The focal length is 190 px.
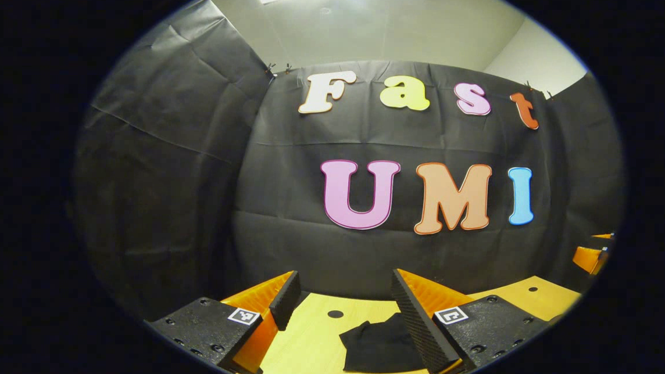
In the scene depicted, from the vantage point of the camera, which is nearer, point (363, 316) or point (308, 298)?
point (363, 316)

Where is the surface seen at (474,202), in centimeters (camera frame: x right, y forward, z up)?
(52.5, 53.3, -6.9)

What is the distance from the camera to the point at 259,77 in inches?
32.71

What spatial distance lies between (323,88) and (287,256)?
0.93 m

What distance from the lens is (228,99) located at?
644mm

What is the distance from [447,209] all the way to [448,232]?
9.3 cm

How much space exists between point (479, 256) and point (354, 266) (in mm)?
508

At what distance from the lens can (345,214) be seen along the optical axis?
26.13 inches

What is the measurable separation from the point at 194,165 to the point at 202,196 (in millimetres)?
136

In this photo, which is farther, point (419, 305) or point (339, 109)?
point (339, 109)

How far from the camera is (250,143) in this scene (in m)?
0.85

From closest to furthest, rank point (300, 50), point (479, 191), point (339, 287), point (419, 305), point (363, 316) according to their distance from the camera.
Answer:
point (419, 305)
point (363, 316)
point (479, 191)
point (339, 287)
point (300, 50)

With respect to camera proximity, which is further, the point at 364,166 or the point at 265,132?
the point at 265,132

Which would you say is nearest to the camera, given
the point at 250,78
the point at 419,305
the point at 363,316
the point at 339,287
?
the point at 419,305

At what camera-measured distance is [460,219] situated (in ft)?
1.79

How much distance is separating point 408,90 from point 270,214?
0.88 meters

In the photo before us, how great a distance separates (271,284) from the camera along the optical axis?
0.366 feet

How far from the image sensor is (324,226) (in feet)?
2.21

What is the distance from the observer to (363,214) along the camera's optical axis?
64.7cm

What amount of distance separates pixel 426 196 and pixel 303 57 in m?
1.96

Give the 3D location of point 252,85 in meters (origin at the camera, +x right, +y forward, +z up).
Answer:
(-0.448, 0.788, 0.617)

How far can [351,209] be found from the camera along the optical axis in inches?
26.12

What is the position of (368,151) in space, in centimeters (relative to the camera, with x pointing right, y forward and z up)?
(13.6, 68.2, 15.6)
